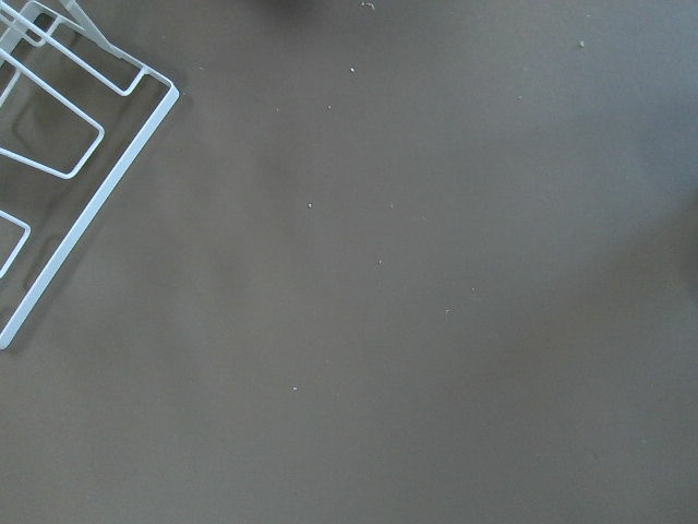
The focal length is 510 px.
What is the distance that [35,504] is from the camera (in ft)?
1.111

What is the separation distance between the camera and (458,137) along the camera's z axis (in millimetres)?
382

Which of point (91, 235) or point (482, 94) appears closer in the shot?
point (91, 235)

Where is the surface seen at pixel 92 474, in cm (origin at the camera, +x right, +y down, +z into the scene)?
(-17.4, 14.2, 34.2)

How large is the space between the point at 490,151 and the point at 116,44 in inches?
11.50

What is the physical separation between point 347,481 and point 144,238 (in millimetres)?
223

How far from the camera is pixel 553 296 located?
370 mm

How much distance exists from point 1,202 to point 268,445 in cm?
25.8

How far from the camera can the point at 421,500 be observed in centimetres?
34.9

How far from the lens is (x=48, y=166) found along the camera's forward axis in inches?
14.42

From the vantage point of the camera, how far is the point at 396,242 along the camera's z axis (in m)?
0.370

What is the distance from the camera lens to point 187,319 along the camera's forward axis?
1.173ft

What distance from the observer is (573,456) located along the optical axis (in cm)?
35.6

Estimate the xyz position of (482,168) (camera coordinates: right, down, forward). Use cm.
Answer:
(9.9, -7.2, 37.9)

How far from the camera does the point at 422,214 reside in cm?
37.3

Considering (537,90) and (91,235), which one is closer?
(91,235)

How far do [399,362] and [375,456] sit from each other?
0.066 meters

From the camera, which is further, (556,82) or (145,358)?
(556,82)

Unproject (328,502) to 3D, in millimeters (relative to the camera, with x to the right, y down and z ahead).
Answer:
(-14, 162, 346)

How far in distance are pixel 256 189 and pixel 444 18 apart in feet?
0.647

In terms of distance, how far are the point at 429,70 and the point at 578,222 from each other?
0.160 m
